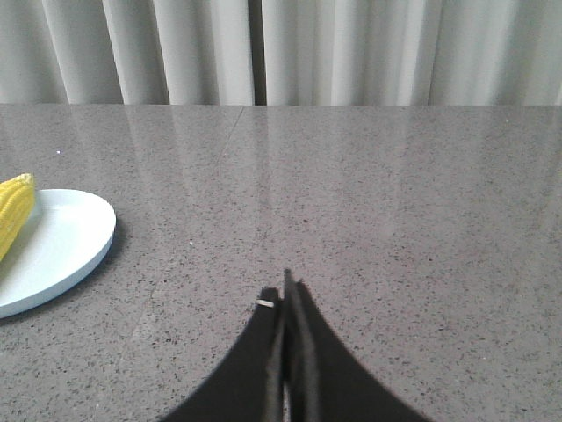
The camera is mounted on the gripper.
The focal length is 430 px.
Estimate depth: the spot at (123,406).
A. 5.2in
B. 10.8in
B. 10.8in
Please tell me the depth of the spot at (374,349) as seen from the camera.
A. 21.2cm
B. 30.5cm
B. 30.5cm
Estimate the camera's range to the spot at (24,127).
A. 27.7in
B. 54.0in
A. 27.7in
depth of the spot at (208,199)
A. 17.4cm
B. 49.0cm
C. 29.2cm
B. 49.0cm
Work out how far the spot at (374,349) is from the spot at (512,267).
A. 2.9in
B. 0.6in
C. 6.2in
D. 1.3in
C. 6.2in
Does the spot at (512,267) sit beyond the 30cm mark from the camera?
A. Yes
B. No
A. Yes
